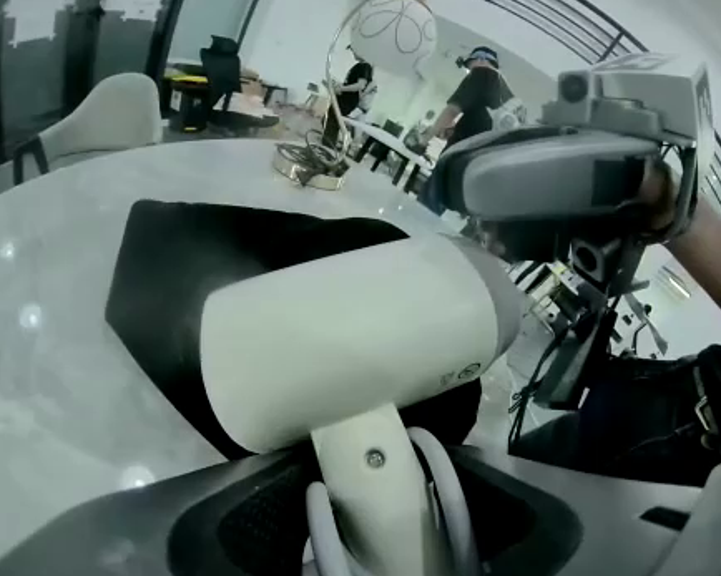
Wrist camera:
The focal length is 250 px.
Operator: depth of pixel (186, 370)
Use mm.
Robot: 146 millimeters.
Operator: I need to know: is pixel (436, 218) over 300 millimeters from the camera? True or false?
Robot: True.
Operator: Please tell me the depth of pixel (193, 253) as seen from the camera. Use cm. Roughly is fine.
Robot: 22 centimeters.
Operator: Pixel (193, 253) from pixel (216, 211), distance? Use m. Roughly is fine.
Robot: 0.08 meters.
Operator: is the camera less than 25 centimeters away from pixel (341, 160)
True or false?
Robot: False.
